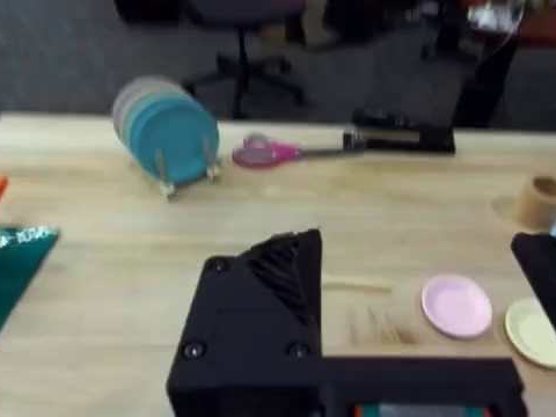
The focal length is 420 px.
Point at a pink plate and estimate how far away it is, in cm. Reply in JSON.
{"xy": [456, 305], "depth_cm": 48.4}
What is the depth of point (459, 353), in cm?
44.9
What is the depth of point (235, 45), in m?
2.79
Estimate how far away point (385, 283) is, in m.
0.51
